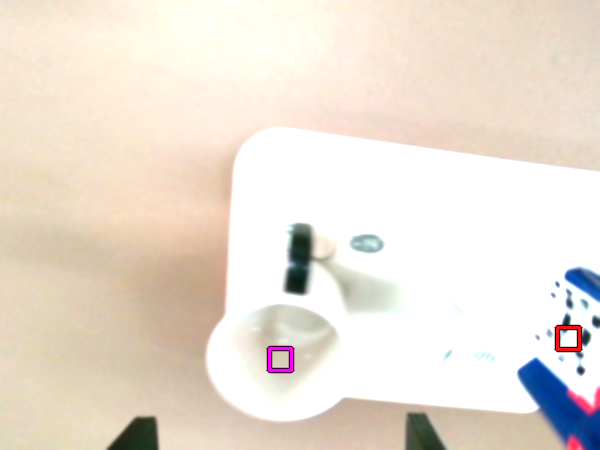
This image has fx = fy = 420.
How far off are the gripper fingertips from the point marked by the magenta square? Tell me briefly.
approx 188 millimeters
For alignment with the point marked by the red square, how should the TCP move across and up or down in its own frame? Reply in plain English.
151 millimeters to the right and 17 millimeters up to line up with the point marked by the red square.
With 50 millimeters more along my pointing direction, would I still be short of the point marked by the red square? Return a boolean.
True
